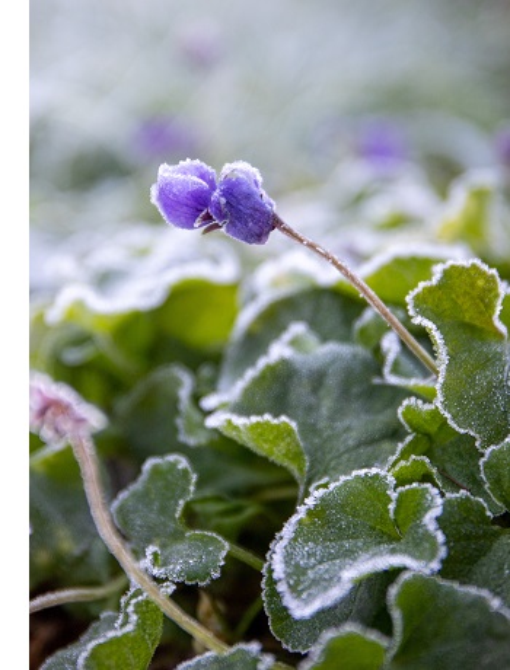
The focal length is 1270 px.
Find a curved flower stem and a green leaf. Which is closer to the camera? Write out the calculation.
Curved flower stem: at (126, 555), depth ≈ 16.8 cm
Green leaf: at (325, 407), depth ≈ 19.8 cm
Compare the depths: 16.8 < 19.8
Answer: curved flower stem
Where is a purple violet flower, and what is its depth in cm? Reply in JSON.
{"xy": [214, 200], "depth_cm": 16.8}
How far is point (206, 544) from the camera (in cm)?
17.6
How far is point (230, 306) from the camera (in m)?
0.250
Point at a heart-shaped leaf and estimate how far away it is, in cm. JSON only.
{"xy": [354, 539], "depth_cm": 16.6}
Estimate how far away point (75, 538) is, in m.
0.210
